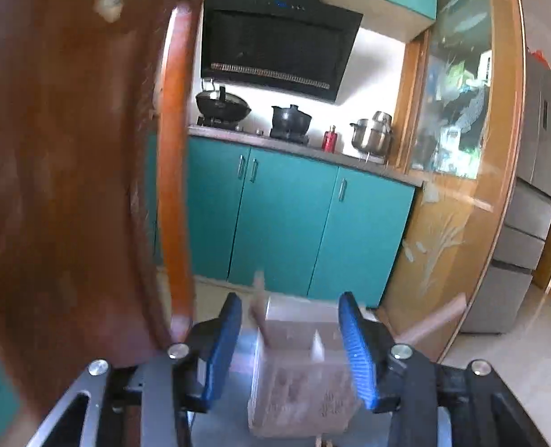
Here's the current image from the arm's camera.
[request] which is deeper the point at (246,264) or the point at (459,211)
[reply] The point at (246,264)
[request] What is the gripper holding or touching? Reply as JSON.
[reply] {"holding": null, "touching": null}
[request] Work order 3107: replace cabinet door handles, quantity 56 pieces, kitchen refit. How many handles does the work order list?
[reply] The work order lists 56 pieces.
[request] How far back from the lens is the basket at (300,380)?
[reply] 24.6 cm
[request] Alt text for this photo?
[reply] A robot gripper faces a white plastic basket in a kitchen with teal cabinets and pots on the counter.
[request] From the camera, how far is the point at (166,140)?
[reply] 27.7 cm
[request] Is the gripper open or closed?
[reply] It is open
